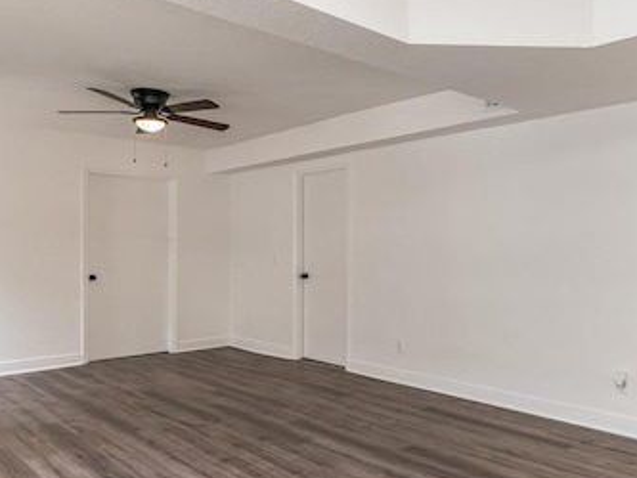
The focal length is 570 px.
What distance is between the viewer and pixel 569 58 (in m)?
2.91

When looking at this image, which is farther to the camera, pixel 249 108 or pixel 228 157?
pixel 228 157

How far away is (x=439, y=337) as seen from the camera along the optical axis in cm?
508

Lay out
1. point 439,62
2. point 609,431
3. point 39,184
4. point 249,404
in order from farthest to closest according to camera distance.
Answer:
point 39,184, point 249,404, point 609,431, point 439,62

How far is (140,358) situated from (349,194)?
3.15 meters

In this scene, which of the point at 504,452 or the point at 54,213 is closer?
the point at 504,452

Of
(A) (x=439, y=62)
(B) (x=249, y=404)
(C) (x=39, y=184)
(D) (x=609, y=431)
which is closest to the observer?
(A) (x=439, y=62)

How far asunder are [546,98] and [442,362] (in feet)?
8.13

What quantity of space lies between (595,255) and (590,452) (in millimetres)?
1376

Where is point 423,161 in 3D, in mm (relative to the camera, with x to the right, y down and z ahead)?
(1004, -725, 5289)

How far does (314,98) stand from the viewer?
4.87m

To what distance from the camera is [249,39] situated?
11.5 feet

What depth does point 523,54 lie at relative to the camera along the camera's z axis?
2882mm

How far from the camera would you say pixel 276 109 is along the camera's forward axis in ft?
17.5

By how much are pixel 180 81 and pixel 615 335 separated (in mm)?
3672

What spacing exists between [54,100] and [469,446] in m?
4.36

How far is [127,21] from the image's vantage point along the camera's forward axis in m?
3.32

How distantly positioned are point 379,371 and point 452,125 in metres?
2.53

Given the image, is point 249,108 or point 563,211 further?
point 249,108

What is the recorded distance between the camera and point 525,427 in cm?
396

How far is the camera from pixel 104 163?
6.87 meters

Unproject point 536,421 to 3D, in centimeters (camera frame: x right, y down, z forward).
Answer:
(163, 136, 408)

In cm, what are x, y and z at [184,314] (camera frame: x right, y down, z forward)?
(-163, 95, 751)
